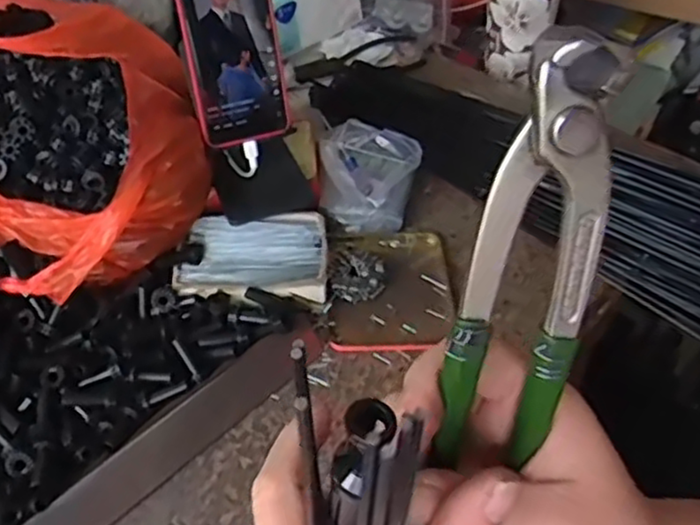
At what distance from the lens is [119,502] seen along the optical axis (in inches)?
18.63

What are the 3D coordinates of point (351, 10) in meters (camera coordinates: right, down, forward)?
(0.001, -0.308, 0.821)

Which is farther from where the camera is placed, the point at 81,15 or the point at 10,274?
the point at 81,15

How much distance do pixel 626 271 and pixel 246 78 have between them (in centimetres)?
34.7

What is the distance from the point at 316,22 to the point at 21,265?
45.4cm

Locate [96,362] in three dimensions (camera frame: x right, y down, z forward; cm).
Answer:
(-19.7, 7.6, 52.9)

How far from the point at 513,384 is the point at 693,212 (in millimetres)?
432

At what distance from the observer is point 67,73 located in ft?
1.856

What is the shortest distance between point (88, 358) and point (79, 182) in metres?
0.141

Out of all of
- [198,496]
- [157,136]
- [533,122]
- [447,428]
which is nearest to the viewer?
[533,122]

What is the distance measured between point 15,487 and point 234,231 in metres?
0.260

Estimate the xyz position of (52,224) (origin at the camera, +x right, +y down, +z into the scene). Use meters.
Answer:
(-0.231, -0.029, 0.514)

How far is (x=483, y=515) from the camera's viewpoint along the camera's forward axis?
22.6cm

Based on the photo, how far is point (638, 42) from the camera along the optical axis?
3.718 feet

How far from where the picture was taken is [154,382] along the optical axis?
520mm

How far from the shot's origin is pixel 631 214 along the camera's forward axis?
24.31 inches

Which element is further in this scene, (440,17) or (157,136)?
(440,17)

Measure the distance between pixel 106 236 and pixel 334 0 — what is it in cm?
44.4

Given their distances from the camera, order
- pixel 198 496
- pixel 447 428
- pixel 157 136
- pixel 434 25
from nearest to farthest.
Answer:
pixel 447 428
pixel 198 496
pixel 157 136
pixel 434 25

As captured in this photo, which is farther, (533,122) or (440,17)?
(440,17)

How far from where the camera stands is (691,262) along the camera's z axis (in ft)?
1.929

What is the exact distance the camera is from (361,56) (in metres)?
0.820

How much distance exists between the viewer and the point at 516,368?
256 millimetres
